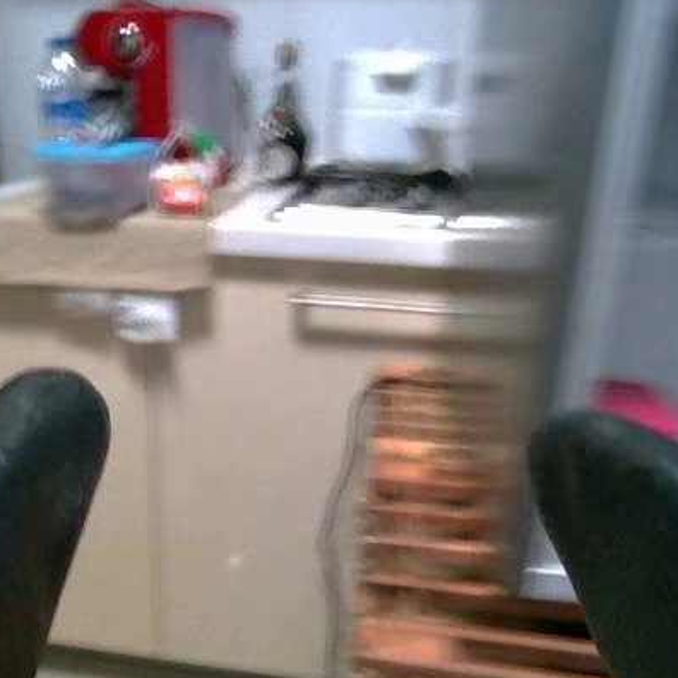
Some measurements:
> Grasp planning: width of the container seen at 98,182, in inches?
4.7 inches
